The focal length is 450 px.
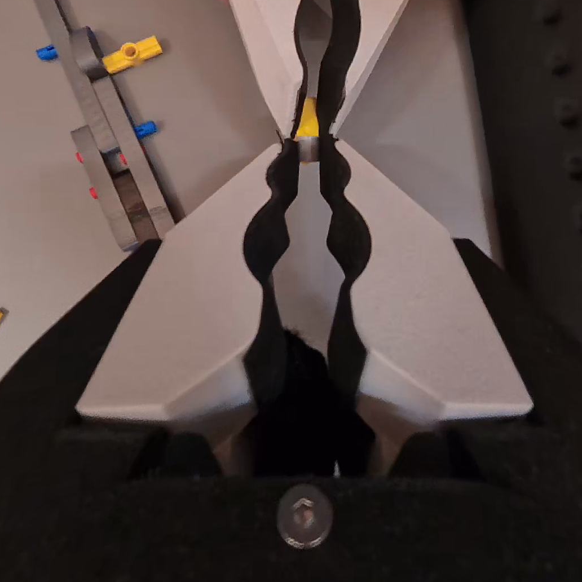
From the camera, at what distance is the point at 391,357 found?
74 mm

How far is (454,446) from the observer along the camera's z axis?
2.59 inches

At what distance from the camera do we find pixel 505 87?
0.549 feet

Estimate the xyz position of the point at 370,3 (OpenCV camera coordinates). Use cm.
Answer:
(2.4, -8.5, 11.8)

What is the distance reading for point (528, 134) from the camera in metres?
0.17

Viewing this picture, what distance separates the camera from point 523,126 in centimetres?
16.6

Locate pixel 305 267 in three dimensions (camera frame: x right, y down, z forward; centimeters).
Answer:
(0.7, -1.2, 19.0)

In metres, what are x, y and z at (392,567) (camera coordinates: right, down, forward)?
(0.011, 0.027, 0.052)

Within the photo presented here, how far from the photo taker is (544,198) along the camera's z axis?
0.17 metres

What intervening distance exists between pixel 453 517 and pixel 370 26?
0.12 m

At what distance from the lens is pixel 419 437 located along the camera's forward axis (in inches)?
2.56

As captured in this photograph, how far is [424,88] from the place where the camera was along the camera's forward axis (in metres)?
0.18

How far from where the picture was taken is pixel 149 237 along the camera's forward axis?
0.19m
